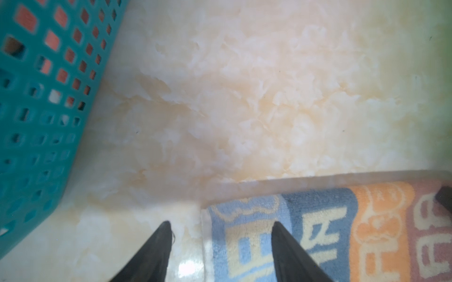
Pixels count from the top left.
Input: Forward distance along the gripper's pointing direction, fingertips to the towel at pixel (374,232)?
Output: 3.2 cm
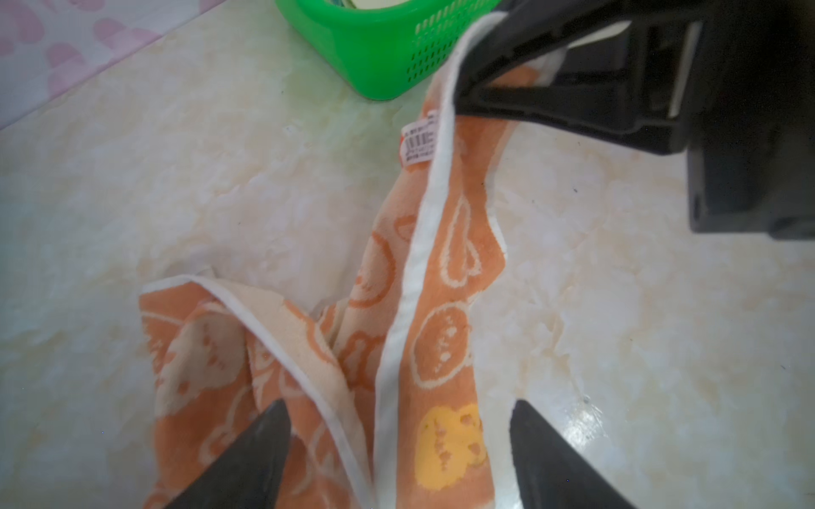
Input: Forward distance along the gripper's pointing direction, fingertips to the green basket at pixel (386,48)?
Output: 20.3 cm
